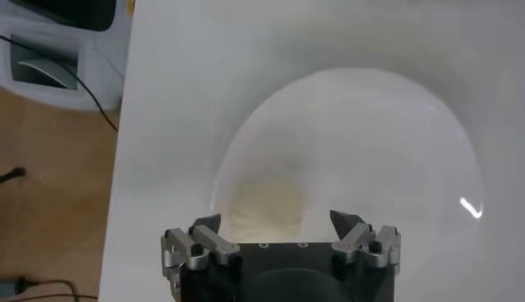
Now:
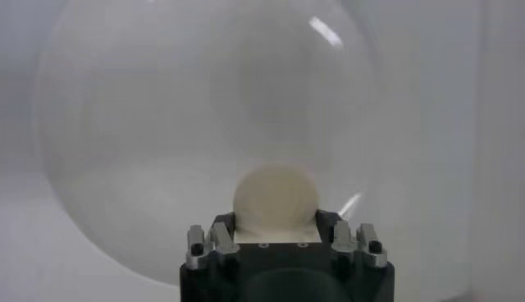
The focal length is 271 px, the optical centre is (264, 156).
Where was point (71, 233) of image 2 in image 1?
hidden
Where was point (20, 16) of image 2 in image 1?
[221, 102]
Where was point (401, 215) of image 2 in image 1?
out of view
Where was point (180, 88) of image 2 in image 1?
[318, 174]
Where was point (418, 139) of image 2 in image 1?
[507, 255]
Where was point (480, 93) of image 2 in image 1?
out of view
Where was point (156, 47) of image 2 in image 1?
[310, 140]
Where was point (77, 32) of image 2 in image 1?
[263, 124]
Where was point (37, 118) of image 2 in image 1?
[217, 181]
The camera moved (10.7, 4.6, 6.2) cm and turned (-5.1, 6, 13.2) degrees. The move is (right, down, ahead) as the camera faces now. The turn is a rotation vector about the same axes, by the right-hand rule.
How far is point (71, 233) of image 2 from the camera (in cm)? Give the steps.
Same point in image 1: hidden, so can't triangulate
Depth by eye ≈ 24.7 cm
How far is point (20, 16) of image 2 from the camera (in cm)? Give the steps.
Same point in image 1: (221, 102)
Lens distortion: small
With the camera's turn undone = (221, 102) rotated by (5.1, -6, -13.2) degrees = (176, 90)
Shift in x = 176 - 20 = 156 px
Pixels from centre = 176 - 264 = -88 px
Depth = (focal length × move right - pixels from centre × move ahead) / shift = (271 × 10.7 - (-88) × 6.2) / 156 = (2899.7 - (-545.6)) / 156 = 3445.3 / 156 = 22.1 cm
